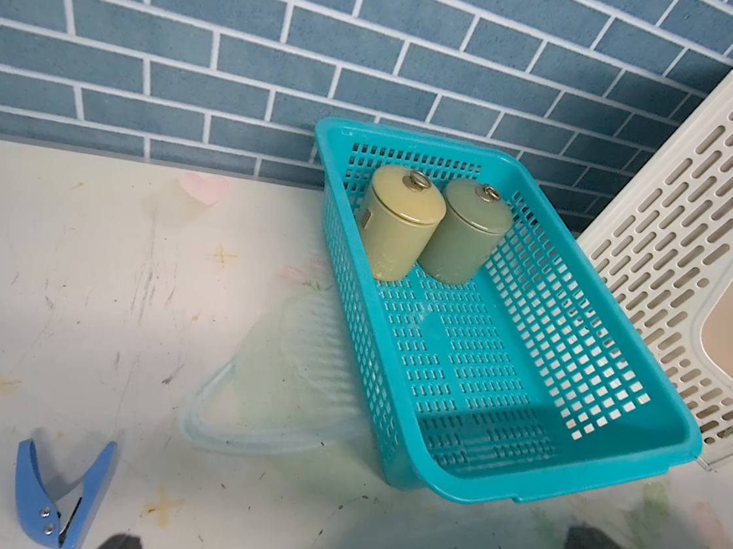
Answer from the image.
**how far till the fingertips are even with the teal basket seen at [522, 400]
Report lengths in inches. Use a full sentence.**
Ignoring sideways offset, the teal basket seen at [522, 400] is ahead of the fingertips along the gripper's axis by 11.2 in.

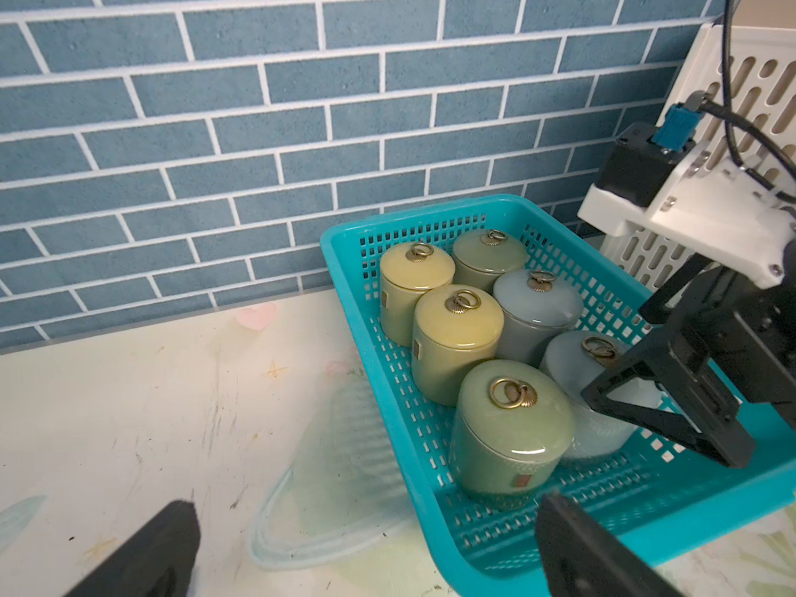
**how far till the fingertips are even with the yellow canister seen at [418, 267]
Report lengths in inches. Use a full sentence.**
Ignoring sideways offset, the yellow canister seen at [418, 267] is ahead of the fingertips along the gripper's axis by 11.2 in.

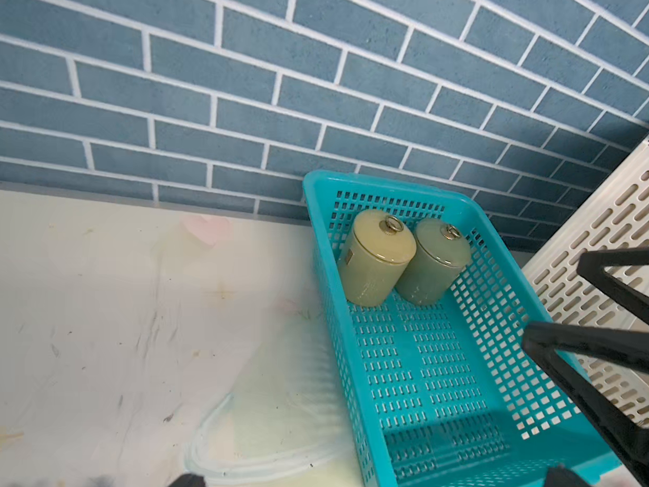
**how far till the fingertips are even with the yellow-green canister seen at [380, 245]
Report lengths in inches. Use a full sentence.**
Ignoring sideways offset, the yellow-green canister seen at [380, 245] is ahead of the fingertips along the gripper's axis by 11.9 in.

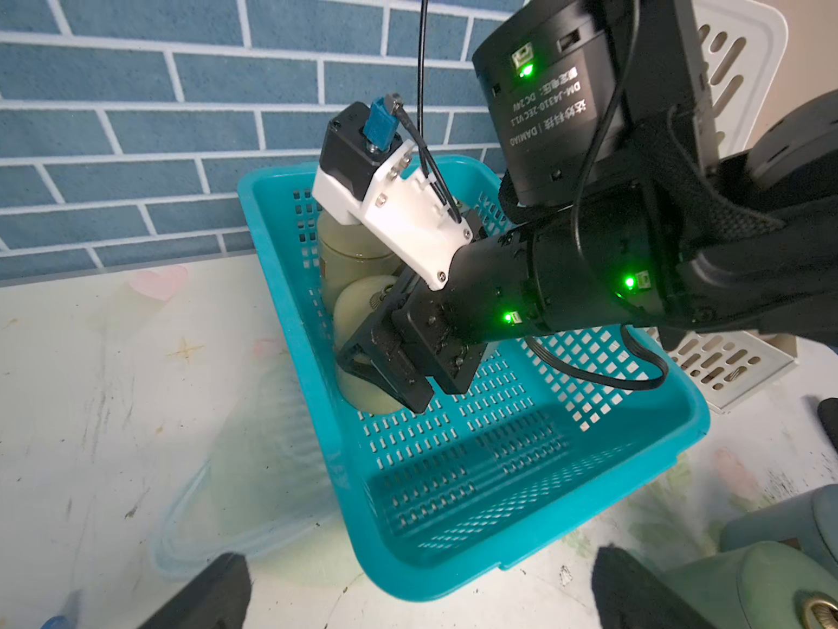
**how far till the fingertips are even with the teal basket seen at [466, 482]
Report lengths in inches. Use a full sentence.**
Ignoring sideways offset, the teal basket seen at [466, 482] is ahead of the fingertips along the gripper's axis by 6.4 in.

